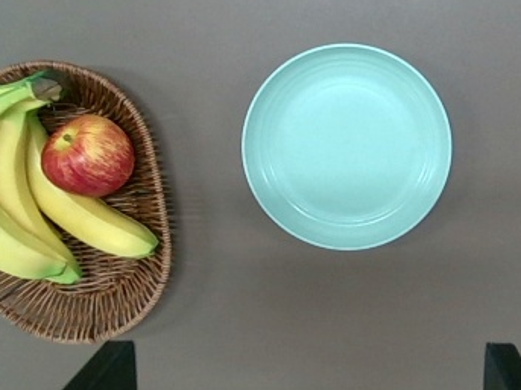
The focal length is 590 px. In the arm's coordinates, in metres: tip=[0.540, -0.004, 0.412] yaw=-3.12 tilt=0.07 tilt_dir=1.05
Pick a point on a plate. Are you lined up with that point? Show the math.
Plate: pixel (347, 126)
Where the gripper would land: (355, 132)
Gap right in the picture ≈ -0.008 m
Gap up in the picture ≈ 0.006 m
Picture right, in the arm's axes = (cos(yaw), sin(yaw)) = (cos(-3.12), sin(-3.12)) = (-1.000, -0.022)
Picture up, in the arm's axes = (-sin(yaw), cos(yaw)) = (0.022, -1.000)
Move = gap right * picture right + gap up * picture up = -0.008 * (-1.000, -0.022) + 0.006 * (0.022, -1.000) = (0.008, -0.006) m
Goal = tip + move = (0.540, -0.004) + (0.008, -0.006) = (0.548, -0.010) m
Length of the move = sqrt(0.008^2 + (-0.006)^2) = 0.010 m
Lined up (within 0.02 m)? 0.010 < 0.02, so yes
